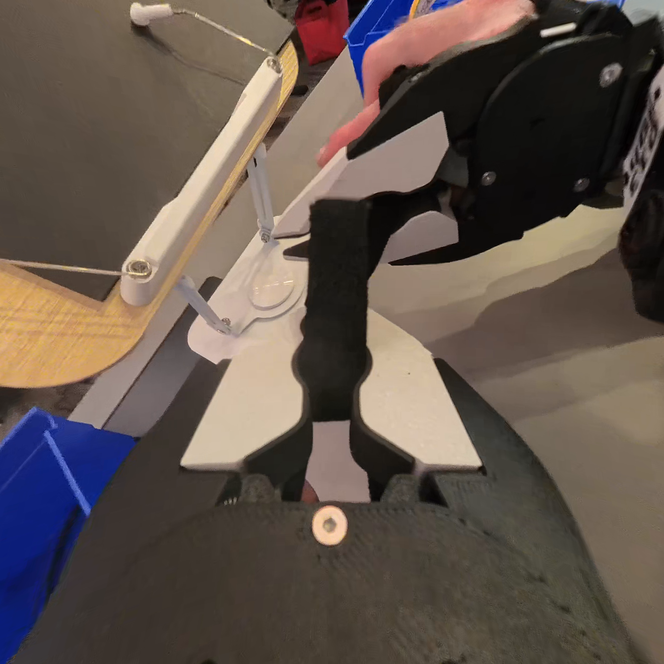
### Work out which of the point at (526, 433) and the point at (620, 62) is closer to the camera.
The point at (620, 62)

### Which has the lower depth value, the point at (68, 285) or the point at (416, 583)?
The point at (416, 583)

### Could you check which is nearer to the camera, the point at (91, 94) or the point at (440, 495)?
The point at (440, 495)

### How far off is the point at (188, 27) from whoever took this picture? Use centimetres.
20.3 centimeters

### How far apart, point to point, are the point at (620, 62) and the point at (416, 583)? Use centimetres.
16.2 centimeters

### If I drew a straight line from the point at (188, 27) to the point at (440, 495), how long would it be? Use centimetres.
32.0 centimeters

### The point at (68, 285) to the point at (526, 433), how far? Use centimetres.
32.0 centimeters

